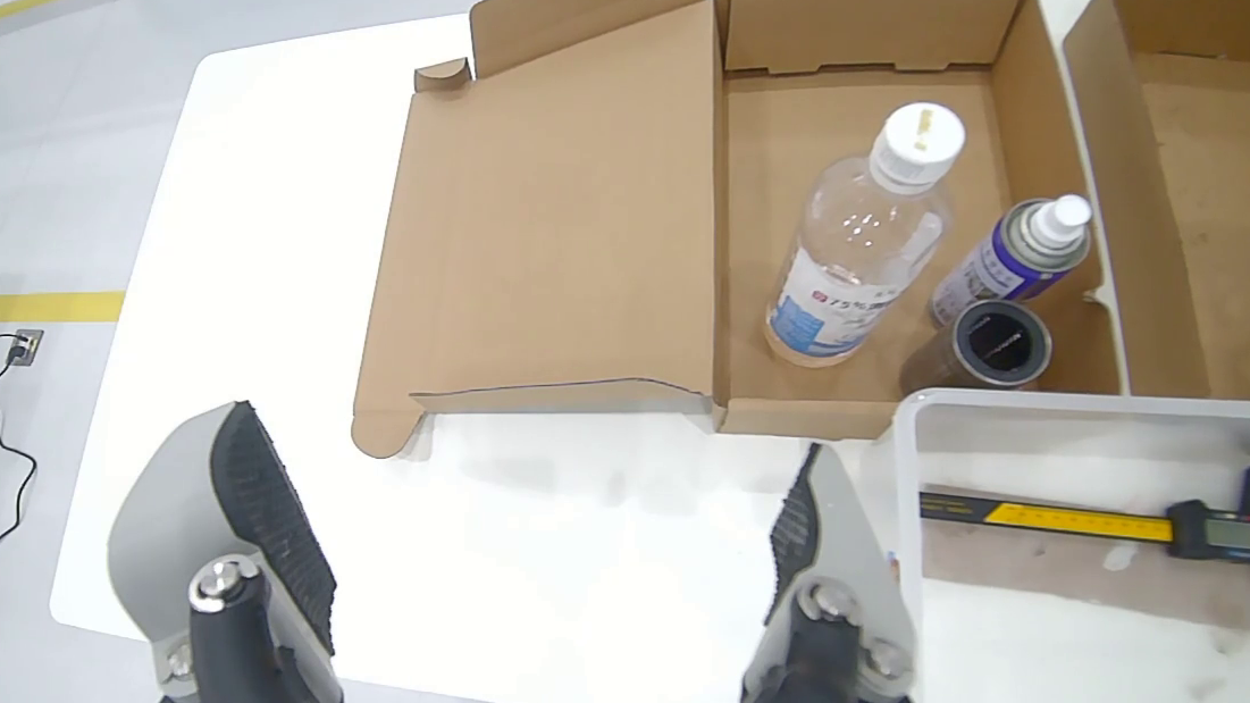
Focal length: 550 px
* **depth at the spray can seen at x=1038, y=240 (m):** 0.264
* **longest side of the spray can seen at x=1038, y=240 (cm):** 10.6
